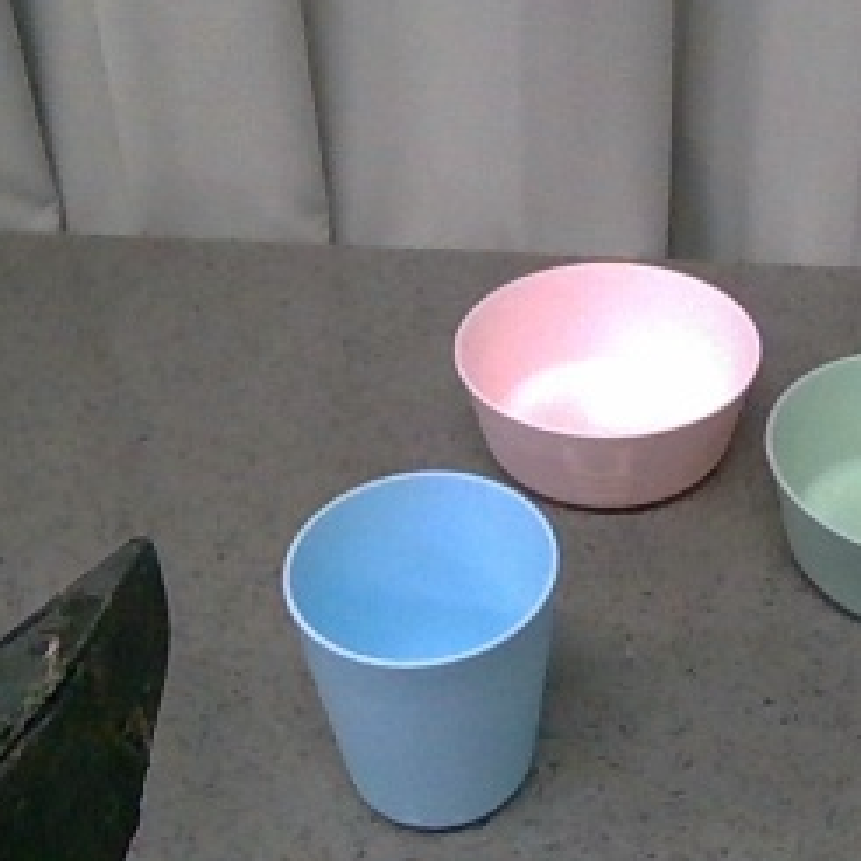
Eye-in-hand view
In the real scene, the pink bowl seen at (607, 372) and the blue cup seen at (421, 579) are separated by 18.6 cm, point to point.
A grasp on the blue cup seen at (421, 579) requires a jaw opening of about 6.5 cm.
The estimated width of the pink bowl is 11.4 cm.
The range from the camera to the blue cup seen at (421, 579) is 44.0 cm.
